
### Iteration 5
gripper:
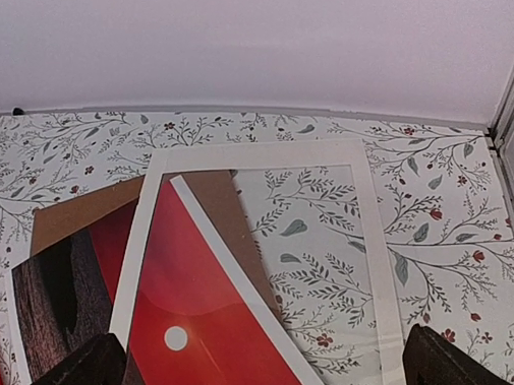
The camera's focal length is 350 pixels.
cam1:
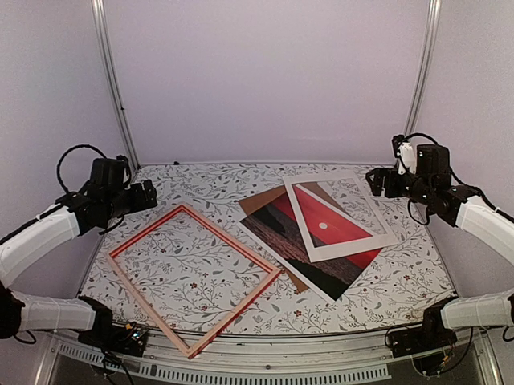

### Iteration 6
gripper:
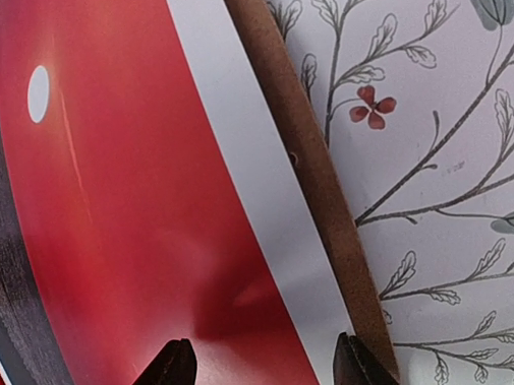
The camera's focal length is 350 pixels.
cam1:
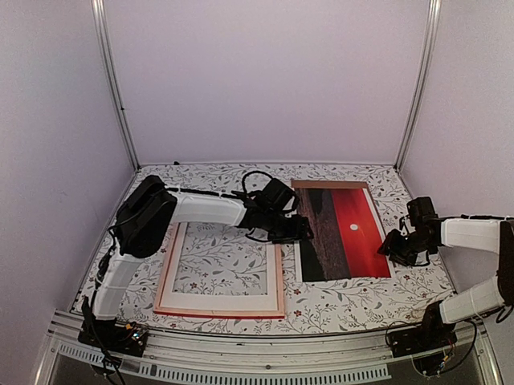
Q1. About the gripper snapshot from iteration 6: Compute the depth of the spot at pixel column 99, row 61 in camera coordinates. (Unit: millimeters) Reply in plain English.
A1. I'd say 115 millimeters.

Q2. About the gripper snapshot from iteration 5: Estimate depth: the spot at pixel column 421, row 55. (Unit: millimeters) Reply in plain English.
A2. Looks like 421 millimeters.

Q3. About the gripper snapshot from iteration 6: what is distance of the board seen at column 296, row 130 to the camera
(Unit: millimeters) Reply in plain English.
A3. 95 millimeters or so.

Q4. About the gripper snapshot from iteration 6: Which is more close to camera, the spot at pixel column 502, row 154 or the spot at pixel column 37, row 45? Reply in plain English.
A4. It's the spot at pixel column 502, row 154.

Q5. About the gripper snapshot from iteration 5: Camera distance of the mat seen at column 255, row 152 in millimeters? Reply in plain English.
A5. 475 millimeters.

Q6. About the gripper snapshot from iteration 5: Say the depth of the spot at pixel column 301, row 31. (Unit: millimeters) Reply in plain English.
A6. 437 millimeters, roughly.

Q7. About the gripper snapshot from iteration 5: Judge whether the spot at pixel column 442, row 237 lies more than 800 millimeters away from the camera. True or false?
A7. false

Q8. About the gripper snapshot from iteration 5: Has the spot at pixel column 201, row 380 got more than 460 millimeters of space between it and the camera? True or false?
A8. false

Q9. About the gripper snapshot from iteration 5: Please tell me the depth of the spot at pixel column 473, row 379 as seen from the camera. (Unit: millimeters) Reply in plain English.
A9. About 60 millimeters from the camera.

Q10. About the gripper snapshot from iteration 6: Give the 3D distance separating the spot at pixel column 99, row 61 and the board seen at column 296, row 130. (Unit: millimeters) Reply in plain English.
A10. Around 80 millimeters.

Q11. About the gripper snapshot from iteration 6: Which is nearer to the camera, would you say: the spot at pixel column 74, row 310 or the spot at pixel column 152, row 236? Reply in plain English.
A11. The nearer one is the spot at pixel column 152, row 236.

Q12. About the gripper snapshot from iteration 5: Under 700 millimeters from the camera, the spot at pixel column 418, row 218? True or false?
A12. true

